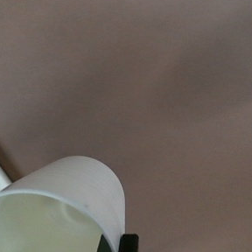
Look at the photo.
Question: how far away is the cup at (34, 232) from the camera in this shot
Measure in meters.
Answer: 0.205m

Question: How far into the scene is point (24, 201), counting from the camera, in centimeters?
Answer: 20.5cm

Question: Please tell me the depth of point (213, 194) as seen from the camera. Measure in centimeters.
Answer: 35.0cm

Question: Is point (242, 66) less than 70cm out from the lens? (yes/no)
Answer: yes

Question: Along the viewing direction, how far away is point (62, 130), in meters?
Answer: 0.337m

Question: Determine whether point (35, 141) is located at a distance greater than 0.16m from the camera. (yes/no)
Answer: yes

